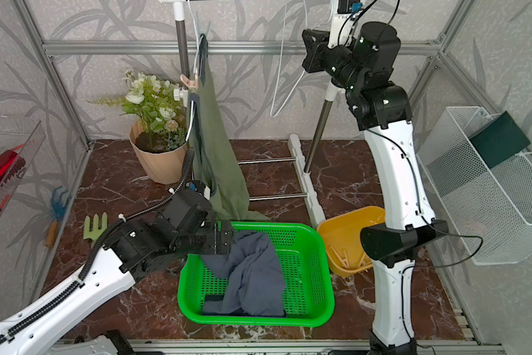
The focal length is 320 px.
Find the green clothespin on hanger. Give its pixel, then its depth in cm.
(207, 31), 84.1 cm
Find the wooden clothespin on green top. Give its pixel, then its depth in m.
(189, 84), 0.626 m
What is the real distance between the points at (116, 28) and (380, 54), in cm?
74.0
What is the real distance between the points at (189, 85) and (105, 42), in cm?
48.6
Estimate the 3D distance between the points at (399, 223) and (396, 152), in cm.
11.8
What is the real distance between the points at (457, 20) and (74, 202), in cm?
126.8
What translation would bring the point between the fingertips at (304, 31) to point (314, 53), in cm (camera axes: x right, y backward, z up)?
0.1, 7.9, -7.7
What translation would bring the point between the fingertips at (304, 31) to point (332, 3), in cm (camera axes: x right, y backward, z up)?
2.6, 10.8, 0.4
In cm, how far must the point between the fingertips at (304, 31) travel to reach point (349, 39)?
13.0
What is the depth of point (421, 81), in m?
1.042
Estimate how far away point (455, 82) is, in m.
0.905
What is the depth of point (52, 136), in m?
1.066
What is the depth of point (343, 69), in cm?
59.6
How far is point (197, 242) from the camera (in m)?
0.607
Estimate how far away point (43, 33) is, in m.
0.933
